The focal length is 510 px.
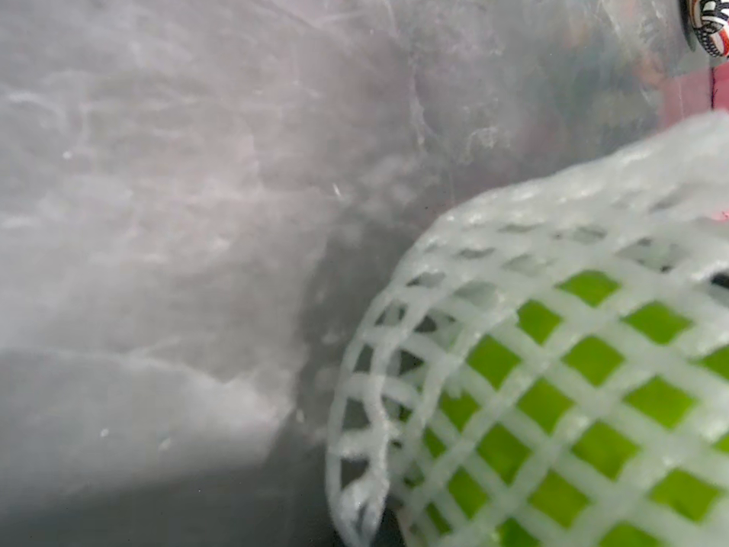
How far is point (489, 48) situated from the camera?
0.15 metres

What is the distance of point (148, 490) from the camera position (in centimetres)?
7.6

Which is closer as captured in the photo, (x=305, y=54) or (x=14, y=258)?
(x=14, y=258)

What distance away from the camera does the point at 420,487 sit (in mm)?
84

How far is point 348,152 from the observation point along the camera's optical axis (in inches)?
4.24

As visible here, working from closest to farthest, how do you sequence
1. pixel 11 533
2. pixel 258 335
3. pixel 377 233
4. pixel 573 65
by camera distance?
pixel 11 533
pixel 258 335
pixel 377 233
pixel 573 65

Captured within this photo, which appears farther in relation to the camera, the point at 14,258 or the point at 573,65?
the point at 573,65

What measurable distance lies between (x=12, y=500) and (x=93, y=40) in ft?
0.19

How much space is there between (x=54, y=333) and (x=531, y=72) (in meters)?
0.16

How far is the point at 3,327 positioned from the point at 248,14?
6.2cm

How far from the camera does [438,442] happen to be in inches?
3.22

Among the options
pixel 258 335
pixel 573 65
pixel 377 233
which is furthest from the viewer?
pixel 573 65

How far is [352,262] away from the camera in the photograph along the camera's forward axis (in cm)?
10.7

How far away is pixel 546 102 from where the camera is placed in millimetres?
183

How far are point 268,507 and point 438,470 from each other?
3.1 cm

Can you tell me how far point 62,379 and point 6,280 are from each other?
14 mm

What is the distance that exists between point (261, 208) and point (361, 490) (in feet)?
0.16

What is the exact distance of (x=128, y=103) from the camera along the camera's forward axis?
2.98 inches

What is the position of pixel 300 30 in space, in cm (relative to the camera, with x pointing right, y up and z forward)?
(-1.3, 4.5, 10.0)

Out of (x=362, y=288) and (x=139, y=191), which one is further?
(x=362, y=288)

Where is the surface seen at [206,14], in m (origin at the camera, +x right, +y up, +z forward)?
(-0.027, 0.041, 0.085)

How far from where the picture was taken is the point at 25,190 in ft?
0.22

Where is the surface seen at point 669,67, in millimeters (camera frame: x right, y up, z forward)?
(202, 128, 327)
